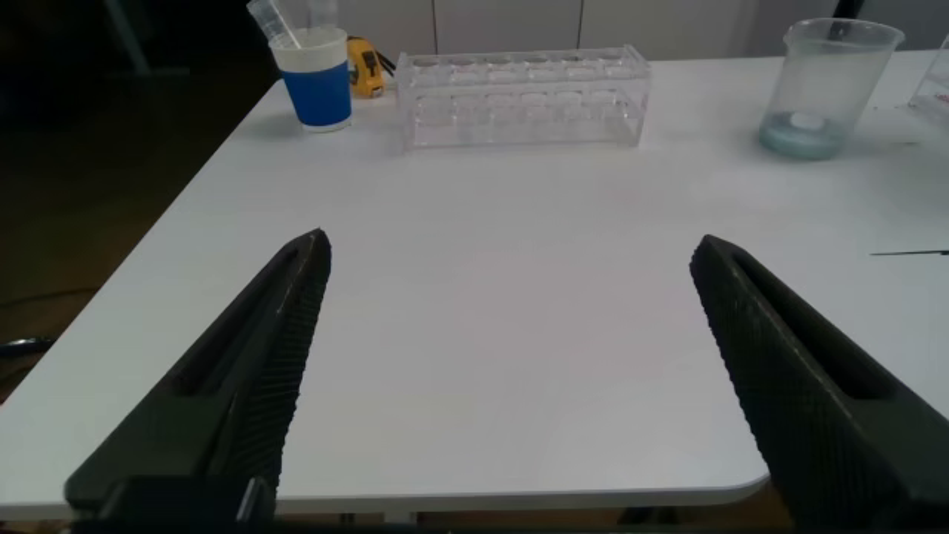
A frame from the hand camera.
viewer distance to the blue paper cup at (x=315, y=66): 47cm
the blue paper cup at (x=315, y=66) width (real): 6cm
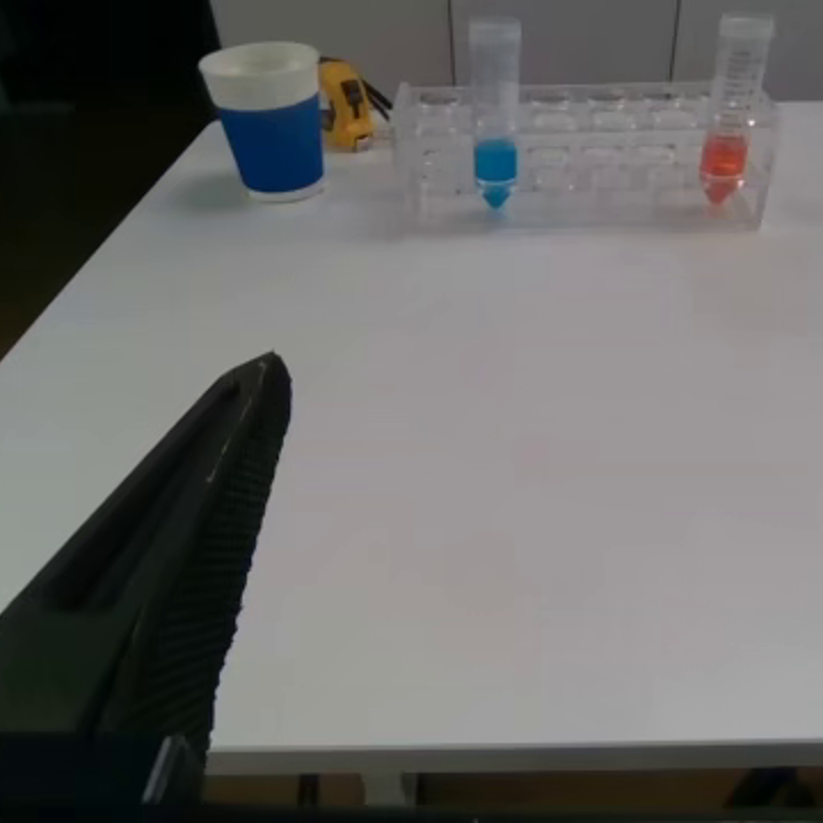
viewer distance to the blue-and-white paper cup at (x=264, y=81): 47cm
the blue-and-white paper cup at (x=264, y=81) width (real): 6cm
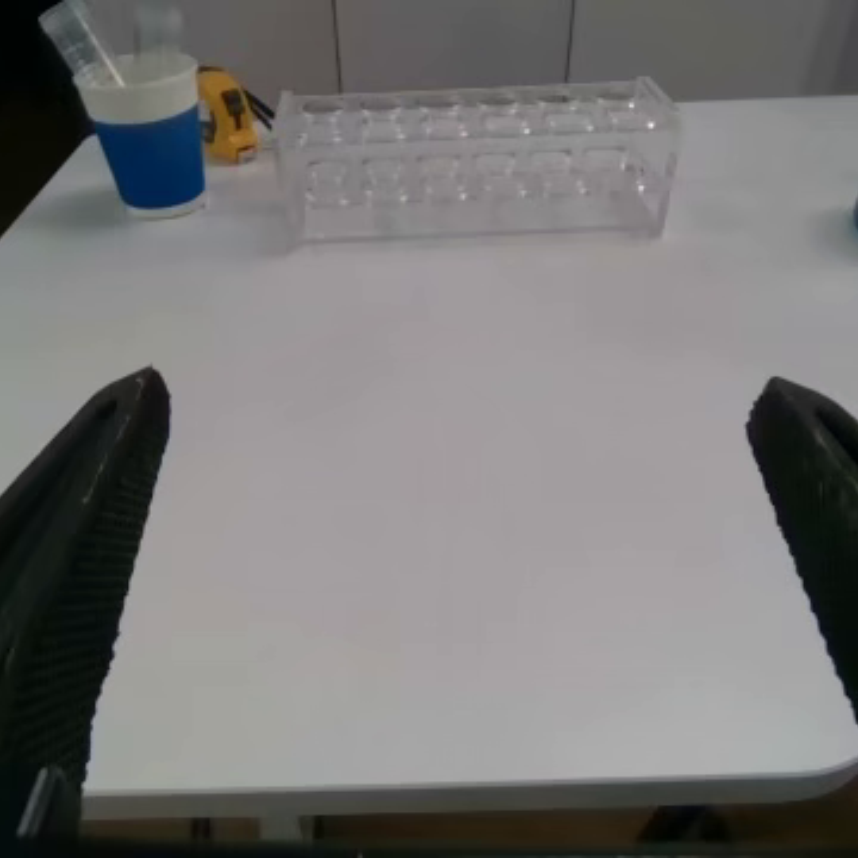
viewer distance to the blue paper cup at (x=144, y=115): 48cm
